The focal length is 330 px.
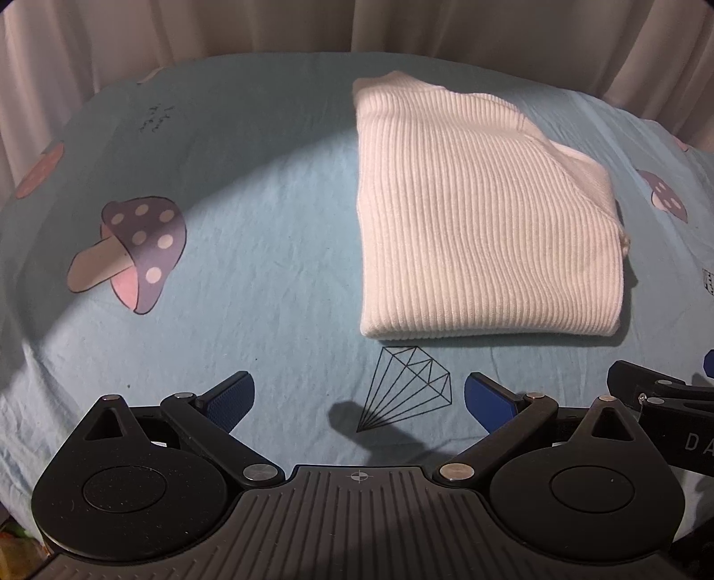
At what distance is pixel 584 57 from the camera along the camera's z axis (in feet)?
1.248

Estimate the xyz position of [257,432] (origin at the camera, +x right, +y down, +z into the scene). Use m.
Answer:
(-0.058, 0.080, 0.177)

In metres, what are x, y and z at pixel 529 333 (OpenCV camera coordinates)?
(0.117, 0.026, 0.203)

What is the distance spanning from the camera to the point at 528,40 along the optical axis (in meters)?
0.394

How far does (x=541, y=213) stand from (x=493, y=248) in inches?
1.68

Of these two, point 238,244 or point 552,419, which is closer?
point 552,419

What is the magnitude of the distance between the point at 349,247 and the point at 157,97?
16.37 inches

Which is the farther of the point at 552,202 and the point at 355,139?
the point at 355,139

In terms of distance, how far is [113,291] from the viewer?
0.216 metres

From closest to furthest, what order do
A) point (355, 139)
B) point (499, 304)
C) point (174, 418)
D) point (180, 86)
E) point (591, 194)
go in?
point (174, 418) < point (499, 304) < point (591, 194) < point (355, 139) < point (180, 86)

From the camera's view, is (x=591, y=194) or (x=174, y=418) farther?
(x=591, y=194)

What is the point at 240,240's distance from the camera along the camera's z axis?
0.788ft

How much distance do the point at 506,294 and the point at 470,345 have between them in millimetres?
45

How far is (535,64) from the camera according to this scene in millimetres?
433

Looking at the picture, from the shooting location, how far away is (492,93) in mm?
351

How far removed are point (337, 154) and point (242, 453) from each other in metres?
0.271

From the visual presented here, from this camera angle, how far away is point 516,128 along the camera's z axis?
0.252m

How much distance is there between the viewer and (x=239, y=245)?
0.781ft

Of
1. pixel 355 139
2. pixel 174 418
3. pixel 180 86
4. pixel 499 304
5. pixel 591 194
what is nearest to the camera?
pixel 174 418

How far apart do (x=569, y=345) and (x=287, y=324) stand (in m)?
0.195

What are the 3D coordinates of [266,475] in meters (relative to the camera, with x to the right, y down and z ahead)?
(-0.019, 0.038, 0.060)

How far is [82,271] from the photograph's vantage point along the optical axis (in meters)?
0.226

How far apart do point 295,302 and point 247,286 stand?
0.122 ft
